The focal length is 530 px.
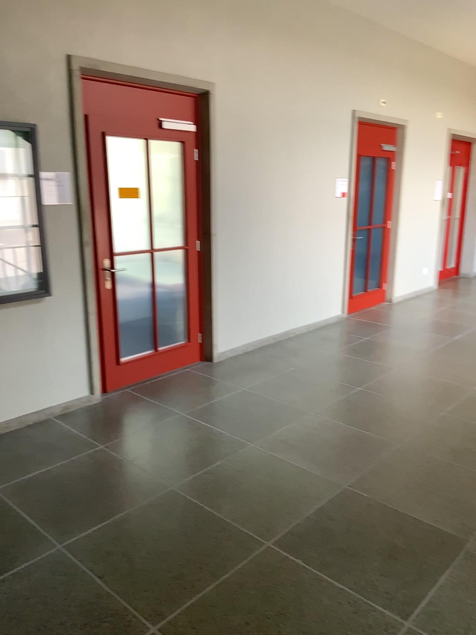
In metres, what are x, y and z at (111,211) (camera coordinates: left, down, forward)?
(0.96, -0.76, 4.04)

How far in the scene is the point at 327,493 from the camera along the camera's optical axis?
2869mm

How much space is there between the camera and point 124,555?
2371 millimetres

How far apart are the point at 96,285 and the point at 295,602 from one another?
2611 mm

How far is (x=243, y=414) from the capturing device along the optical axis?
3.87 meters

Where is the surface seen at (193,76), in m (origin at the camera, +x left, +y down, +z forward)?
(0.36, -1.90, 4.30)

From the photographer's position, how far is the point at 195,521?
2.62 m

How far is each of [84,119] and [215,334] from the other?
86.7 inches

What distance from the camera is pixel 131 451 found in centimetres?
331

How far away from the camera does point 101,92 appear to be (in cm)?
379

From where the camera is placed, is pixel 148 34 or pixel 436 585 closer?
pixel 436 585

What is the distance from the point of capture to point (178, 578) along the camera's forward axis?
2.24 m

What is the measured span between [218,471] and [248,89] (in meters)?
3.40

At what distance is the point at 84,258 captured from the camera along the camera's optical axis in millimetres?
3844

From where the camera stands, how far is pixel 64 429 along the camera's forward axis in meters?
3.59

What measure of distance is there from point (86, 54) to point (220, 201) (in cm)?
167

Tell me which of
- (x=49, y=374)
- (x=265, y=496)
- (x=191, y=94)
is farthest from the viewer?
(x=191, y=94)

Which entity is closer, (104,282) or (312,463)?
(312,463)

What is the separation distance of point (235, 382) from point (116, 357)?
1.02 metres

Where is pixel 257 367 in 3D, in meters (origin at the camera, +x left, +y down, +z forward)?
(-0.19, 0.52, 4.86)

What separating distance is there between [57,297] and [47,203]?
66cm

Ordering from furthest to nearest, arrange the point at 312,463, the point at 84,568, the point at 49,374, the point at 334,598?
the point at 49,374
the point at 312,463
the point at 84,568
the point at 334,598

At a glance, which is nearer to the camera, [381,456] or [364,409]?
[381,456]
